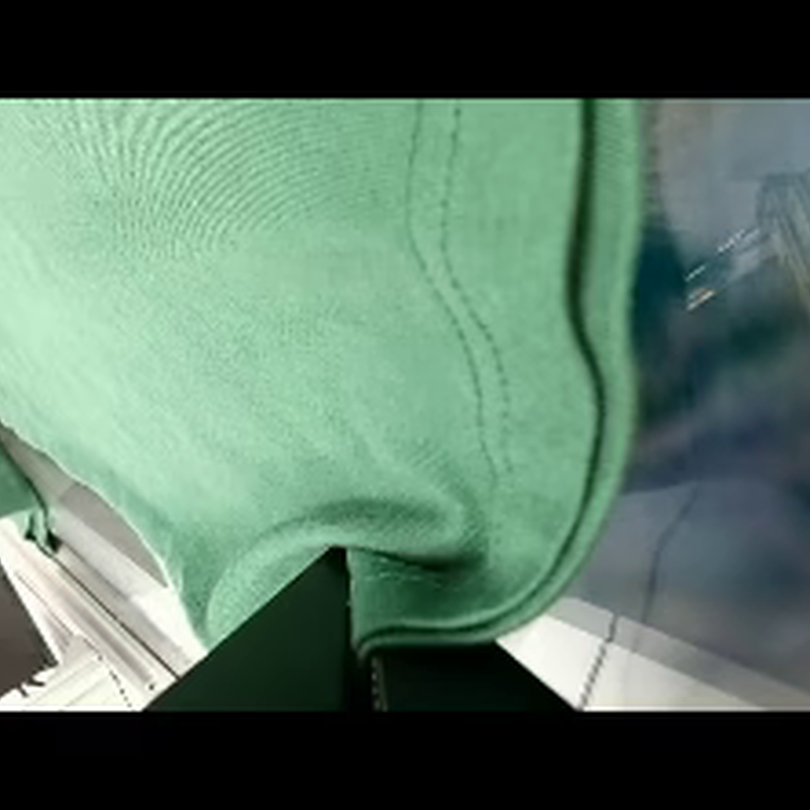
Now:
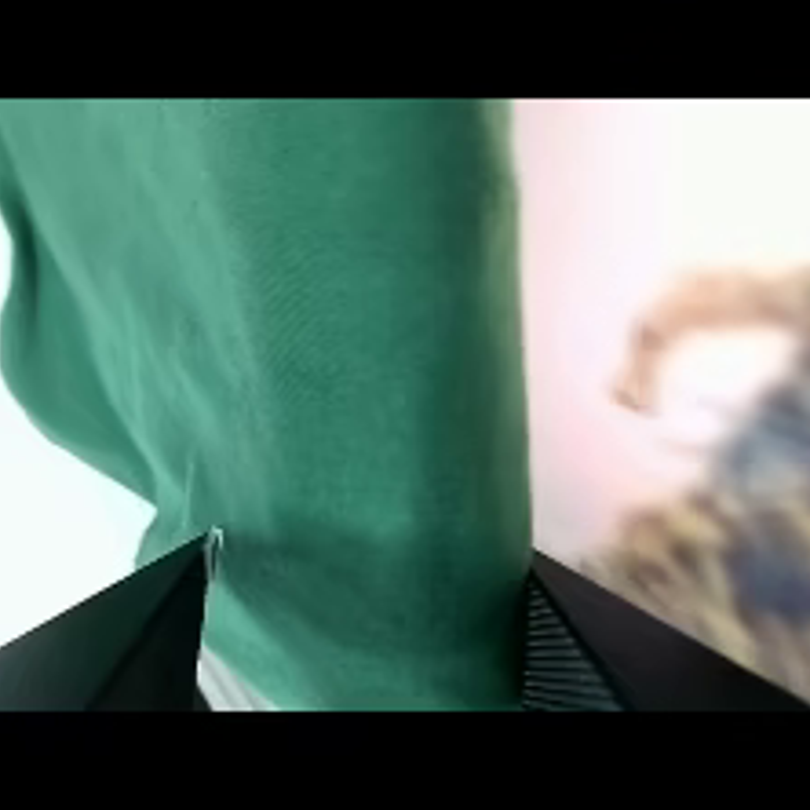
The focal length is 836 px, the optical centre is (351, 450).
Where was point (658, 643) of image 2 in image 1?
on the gripper
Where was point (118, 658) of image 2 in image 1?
on the gripper
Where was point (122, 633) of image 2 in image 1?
on the gripper
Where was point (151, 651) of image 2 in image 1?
on the gripper
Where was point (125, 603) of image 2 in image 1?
on the gripper
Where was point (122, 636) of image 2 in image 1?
on the gripper
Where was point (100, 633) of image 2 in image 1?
on the gripper
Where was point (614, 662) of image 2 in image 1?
on the gripper
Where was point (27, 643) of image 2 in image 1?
on the gripper
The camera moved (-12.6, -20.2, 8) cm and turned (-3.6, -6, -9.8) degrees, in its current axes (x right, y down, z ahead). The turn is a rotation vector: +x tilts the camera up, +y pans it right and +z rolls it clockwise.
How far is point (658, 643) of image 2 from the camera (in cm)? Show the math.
Match in image 1: it moves with the camera, so can't triangulate
Depth by eye ≈ 14.1 cm
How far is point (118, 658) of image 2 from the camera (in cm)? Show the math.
Match in image 1: it moves with the camera, so can't triangulate
Depth by eye ≈ 14.2 cm
